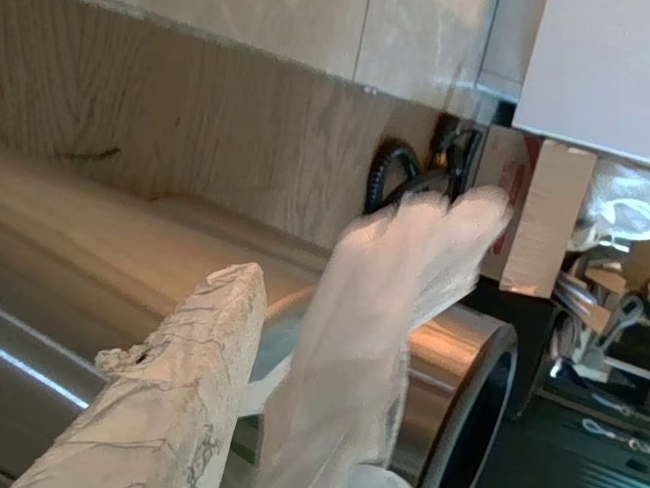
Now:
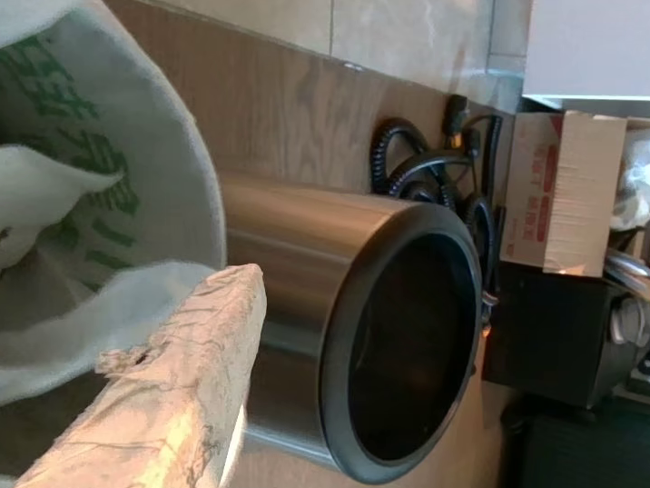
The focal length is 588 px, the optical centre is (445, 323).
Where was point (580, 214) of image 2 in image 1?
[541, 239]
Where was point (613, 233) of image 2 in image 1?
[565, 257]
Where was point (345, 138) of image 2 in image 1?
[351, 161]
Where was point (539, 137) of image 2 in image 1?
[510, 154]
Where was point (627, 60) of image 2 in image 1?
[619, 116]
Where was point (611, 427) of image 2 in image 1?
[531, 428]
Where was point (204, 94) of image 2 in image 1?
[240, 128]
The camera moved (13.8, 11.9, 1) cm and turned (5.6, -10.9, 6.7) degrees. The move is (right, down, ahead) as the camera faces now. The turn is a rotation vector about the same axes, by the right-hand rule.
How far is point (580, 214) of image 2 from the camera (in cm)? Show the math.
Same point in image 1: (541, 239)
Lens distortion: small
Corrected for the turn = (541, 239) rotated by (-5.6, 10.9, -6.7) degrees = (651, 277)
Shift in x = 651 - 580 = 71 px
Pixels from centre = 651 - 445 = 206 px
Depth = (focal length * move right - pixels from centre * move ahead) / shift = (588 * 13.8 - 206 * 1) / 71 = (8114.4 - 206) / 71 = 7908.4 / 71 = 111.4 cm
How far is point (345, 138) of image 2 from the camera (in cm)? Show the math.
Same point in image 1: (351, 161)
Lens distortion: small
Corrected for the turn = (351, 161) rotated by (-5.6, 10.9, -6.7) degrees = (450, 228)
Shift in x = 450 - 345 = 105 px
Pixels from centre = 450 - 445 = 5 px
Depth = (focal length * move right - pixels from centre * move ahead) / shift = (588 * 13.8 - 5 * 1) / 105 = (8114.4 - 5) / 105 = 8109.4 / 105 = 77.2 cm
